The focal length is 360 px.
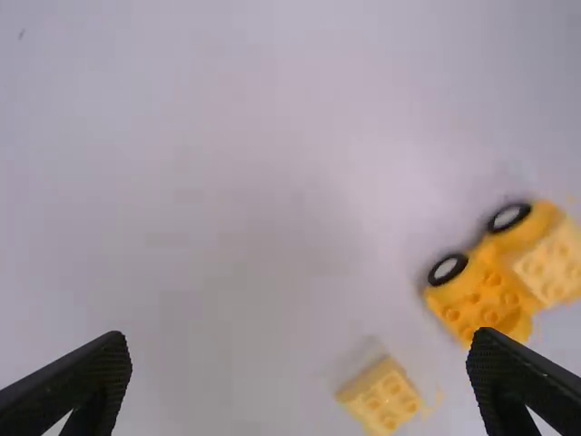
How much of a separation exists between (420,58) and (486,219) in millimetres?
111

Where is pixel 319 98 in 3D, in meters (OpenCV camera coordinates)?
(0.013, -0.079, 0.228)

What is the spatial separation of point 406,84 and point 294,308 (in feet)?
0.54

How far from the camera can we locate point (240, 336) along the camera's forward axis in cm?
24.4

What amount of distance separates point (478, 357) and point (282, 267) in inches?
6.26

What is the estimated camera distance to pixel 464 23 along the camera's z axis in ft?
0.72

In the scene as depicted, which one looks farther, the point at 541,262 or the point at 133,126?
the point at 133,126

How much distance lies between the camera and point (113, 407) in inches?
3.44

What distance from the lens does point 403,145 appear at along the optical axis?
228mm

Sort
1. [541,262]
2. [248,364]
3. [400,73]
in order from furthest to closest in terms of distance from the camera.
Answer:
1. [248,364]
2. [400,73]
3. [541,262]

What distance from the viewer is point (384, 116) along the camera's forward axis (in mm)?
227

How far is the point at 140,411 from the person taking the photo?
253mm

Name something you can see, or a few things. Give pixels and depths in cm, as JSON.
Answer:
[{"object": "paler yellow block", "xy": [553, 263], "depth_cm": 19.1}]

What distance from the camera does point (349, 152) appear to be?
230 mm

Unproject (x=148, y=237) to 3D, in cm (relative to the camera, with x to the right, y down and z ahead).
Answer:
(-10.3, 1.1, 24.2)

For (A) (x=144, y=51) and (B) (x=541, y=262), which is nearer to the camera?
(B) (x=541, y=262)

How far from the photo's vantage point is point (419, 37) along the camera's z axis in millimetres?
221

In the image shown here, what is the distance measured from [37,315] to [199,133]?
0.17m
